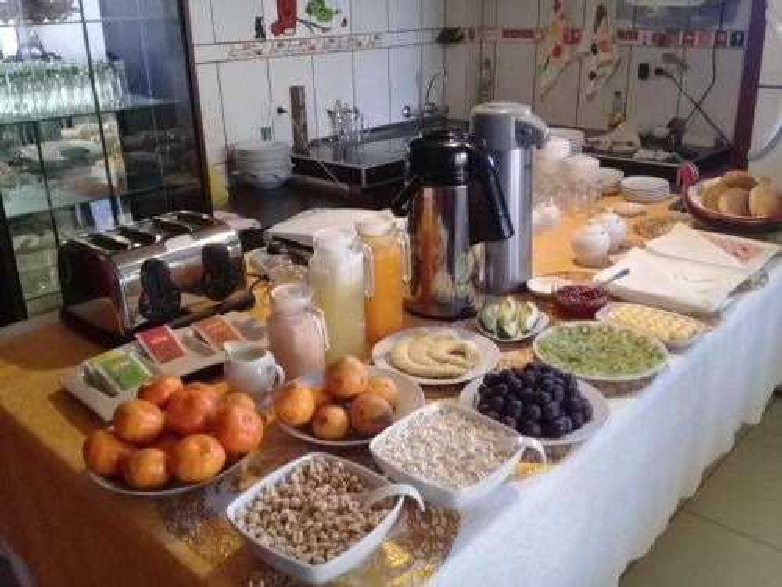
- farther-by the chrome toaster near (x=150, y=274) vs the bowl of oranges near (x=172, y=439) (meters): 0.36
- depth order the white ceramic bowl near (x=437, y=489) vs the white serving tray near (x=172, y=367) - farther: white serving tray
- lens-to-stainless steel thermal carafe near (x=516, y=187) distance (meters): 2.05
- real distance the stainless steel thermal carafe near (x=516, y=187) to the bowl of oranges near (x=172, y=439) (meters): 0.84
